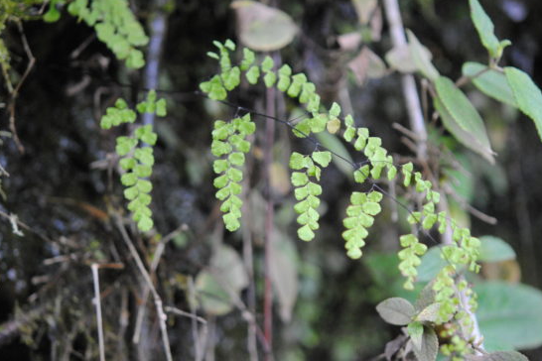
- What's the as-the-crow-flies distance from the thin twig @ (x=18, y=88) to the light green leaflet @ (x=537, y=111)?
A) 25.7 centimetres
B) 15.9 centimetres
- A)
- How far into the scene is the light green leaflet @ (x=537, y=111), counting from the camera?
A) 17.2 centimetres
B) 37.2 centimetres
C) 173.4 centimetres
D) 80.3 centimetres
- B)
- what is distance of the thin twig @ (x=18, y=88) to the camera
A) 42.7 centimetres
B) 79.5 centimetres
- A)
